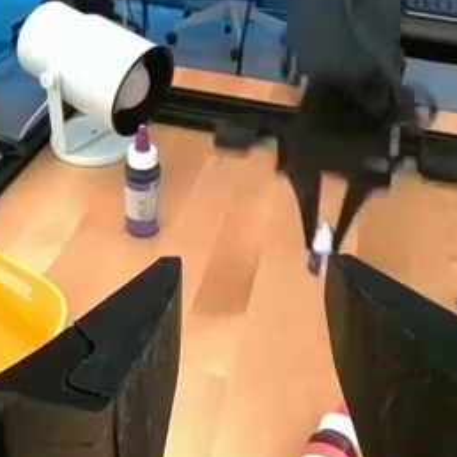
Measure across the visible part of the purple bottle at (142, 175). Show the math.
Real size ≈ 11.6 cm
Endpoints: (142, 124), (142, 236)
Apparent size = 236 − 124 = 112 px
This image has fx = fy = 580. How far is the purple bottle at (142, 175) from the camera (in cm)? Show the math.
Distance from the camera = focal length × real size ÷ apparent size = 580 × 11.6 ÷ 112 = 60.1 cm
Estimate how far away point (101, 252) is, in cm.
56.9
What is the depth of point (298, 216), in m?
0.635
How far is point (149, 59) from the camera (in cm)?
63.2
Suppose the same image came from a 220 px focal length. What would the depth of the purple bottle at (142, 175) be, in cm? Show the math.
Distance from the camera = focal length × real size ÷ apparent size = 220 × 11.6 ÷ 112 = 22.8 cm
